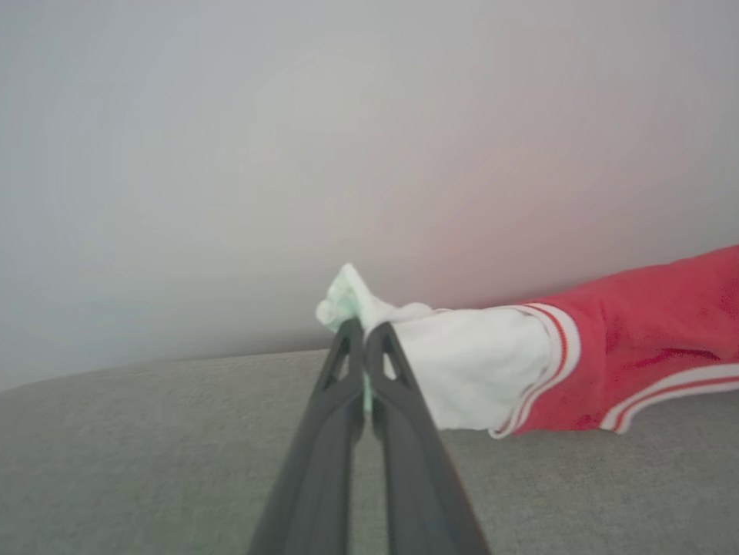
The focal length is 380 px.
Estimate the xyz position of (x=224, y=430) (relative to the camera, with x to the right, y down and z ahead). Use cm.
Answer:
(-8.3, 8.8, 22.2)

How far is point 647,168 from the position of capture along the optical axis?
0.286m

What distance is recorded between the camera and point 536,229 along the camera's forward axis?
329 millimetres

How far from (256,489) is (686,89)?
1.207ft

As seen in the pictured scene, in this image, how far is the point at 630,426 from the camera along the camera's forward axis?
8.53 inches

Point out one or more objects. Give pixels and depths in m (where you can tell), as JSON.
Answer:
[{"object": "garment", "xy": [690, 324]}, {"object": "white sleeve", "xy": [474, 362]}, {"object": "pale wall", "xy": [189, 154], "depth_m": 0.276}]

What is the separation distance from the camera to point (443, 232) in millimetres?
328

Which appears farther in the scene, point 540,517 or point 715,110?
point 715,110

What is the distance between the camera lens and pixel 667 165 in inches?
11.17

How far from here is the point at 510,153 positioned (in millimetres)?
273

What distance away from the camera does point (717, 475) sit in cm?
19.5

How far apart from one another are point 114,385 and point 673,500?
33.1 centimetres

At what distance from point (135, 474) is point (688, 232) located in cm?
46.8

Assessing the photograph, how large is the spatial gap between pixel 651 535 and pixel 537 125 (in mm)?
244

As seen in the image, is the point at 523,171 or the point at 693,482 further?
the point at 523,171

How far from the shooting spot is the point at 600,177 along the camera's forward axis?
0.955 ft

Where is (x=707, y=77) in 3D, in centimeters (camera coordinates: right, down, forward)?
(23.3, -13.8, 24.4)
